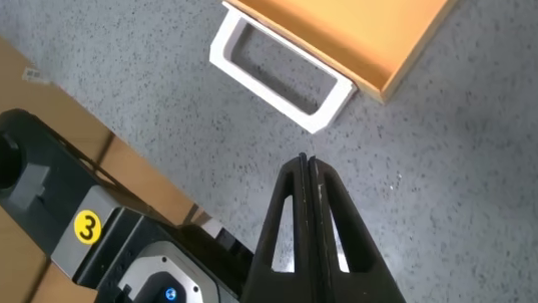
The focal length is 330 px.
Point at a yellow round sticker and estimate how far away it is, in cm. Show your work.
Pixel: (86, 227)
Opposite edges: (88, 210), (88, 244)
Size in pixels = 244 - 210 = 34 px
Physical size ≈ 4.9 cm
Distance = focal length × physical size / size in pixels = 330 × 4.9 / 34 = 47.6 cm
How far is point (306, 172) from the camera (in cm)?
11.3
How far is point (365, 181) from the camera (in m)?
0.319
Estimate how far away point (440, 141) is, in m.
0.295
